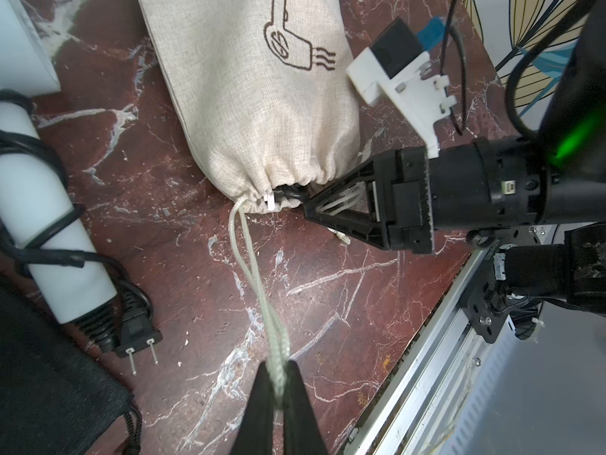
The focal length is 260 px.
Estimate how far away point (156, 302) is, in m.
0.198
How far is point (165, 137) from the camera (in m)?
0.215
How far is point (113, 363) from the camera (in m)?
0.184
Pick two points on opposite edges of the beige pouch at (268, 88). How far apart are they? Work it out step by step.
Actual span ≈ 13.0 cm
Opposite edges: (177, 112), (345, 69)
Span in pixels = √((345 - 177)² + (112 - 69)²) = 173 px
